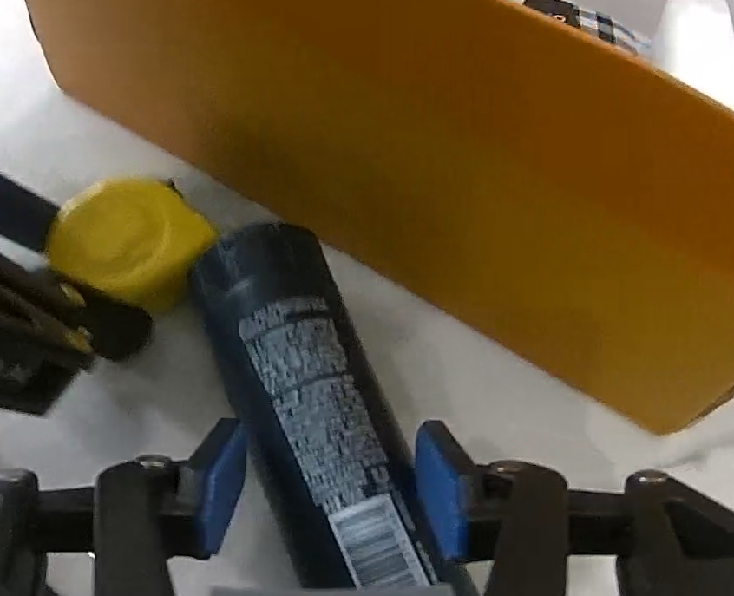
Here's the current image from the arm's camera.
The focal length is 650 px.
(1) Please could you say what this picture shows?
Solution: It shows a gripper with blue pads positioned around a dark, labelled cylinder lying on a pale surface beside an orange box and a yellow object.
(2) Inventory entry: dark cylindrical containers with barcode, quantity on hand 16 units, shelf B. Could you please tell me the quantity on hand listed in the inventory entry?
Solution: The quantity on hand is 16 units.
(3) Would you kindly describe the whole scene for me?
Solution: A dark cylindrical container with pale printed text and a barcode lies on a whitish surface, between the blue-padded fingers of a gripper. Behind it is a large orange box, and to the left are a rounded yellow object and some dark items. A bit of checked pattern and something white can be seen beyond the box at the top right.
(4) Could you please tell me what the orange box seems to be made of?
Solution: Cardboard, by the look of it.
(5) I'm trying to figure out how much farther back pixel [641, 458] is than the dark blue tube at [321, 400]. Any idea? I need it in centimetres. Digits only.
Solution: 3
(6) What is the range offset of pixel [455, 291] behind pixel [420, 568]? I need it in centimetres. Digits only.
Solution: 6
